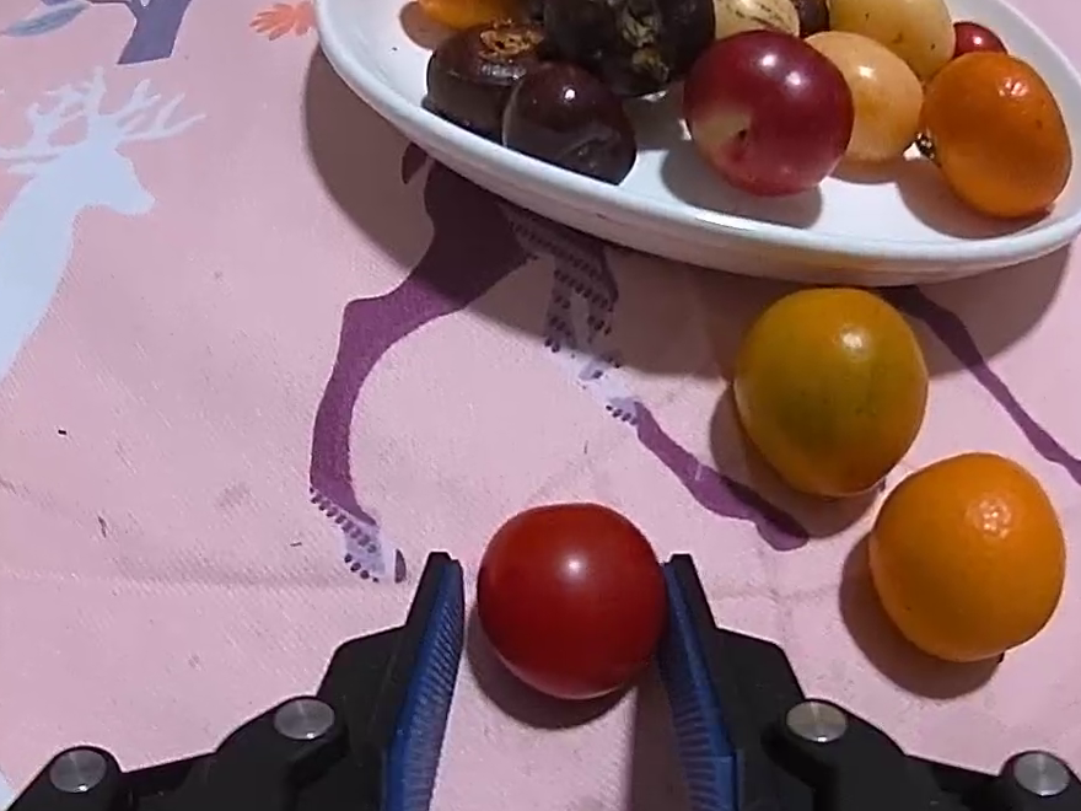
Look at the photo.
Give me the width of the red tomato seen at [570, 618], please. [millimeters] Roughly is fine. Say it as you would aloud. twenty-eight millimetres
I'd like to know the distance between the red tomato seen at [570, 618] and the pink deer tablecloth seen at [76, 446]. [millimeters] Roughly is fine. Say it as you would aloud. one hundred eight millimetres
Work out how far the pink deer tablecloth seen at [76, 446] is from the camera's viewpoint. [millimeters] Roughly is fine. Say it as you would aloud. one hundred thirty-four millimetres
